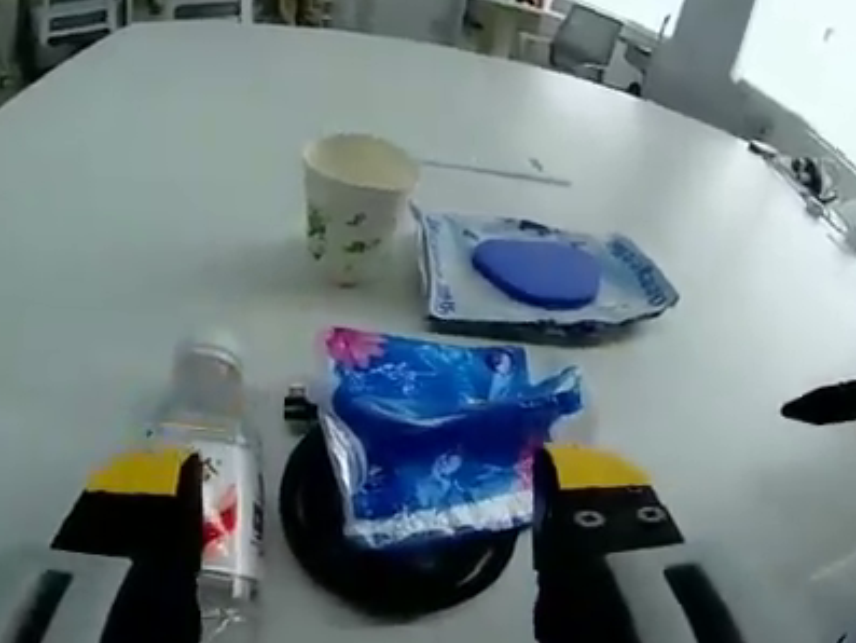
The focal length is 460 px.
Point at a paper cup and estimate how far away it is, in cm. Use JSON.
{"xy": [341, 231], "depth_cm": 26.8}
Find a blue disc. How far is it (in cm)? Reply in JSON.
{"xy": [548, 275], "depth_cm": 31.9}
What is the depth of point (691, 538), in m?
0.174
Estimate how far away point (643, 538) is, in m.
0.061
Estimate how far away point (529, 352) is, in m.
0.276
